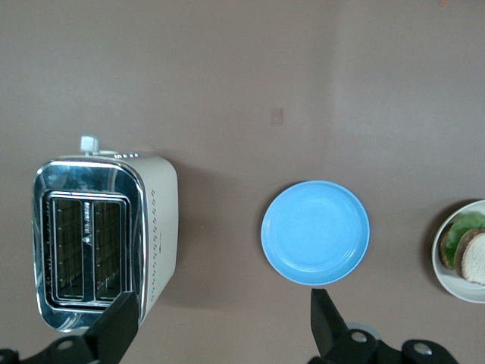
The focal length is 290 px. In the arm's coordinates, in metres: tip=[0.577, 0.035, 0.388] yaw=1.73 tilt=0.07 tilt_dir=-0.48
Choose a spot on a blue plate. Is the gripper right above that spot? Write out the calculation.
Blue plate: pixel (314, 231)
Going straight down, the gripper lands at: (247, 188)
Error right in the image ≈ 0.124 m
Error up in the image ≈ -0.083 m
Image right, in the arm's axes = (cos(yaw), sin(yaw)) = (cos(1.73), sin(1.73)) = (-0.159, 0.987)
Image up, in the arm's axes = (-sin(yaw), cos(yaw)) = (-0.987, -0.159)
Move = error right × image right + error up × image up = 0.124 × (-0.159, 0.987) + (-0.083) × (-0.987, -0.159) = (0.062, 0.136) m
Target = tip + move = (0.577, 0.035) + (0.062, 0.136) = (0.639, 0.171) m
Distance to move = √(0.062² + 0.136²) = 0.149 m
Lined up (within 0.02 m)? 0.149 ≥ 0.02, so no
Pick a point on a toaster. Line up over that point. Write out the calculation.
Toaster: pixel (106, 236)
Going straight down, the gripper lands at: (247, 188)
Error right in the image ≈ -0.200 m
Error up in the image ≈ -0.043 m
Image right, in the arm's axes = (cos(yaw), sin(yaw)) = (cos(1.73), sin(1.73)) = (-0.159, 0.987)
Image up, in the arm's axes = (-sin(yaw), cos(yaw)) = (-0.987, -0.159)
Move = error right × image right + error up × image up = -0.200 × (-0.159, 0.987) + (-0.043) × (-0.987, -0.159) = (0.074, -0.191) m
Target = tip + move = (0.577, 0.035) + (0.074, -0.191) = (0.651, -0.156) m
Distance to move = √(0.074² + (-0.191)²) = 0.205 m
Lined up before the move (within 0.02 m)? 0.205 ≥ 0.02, so no
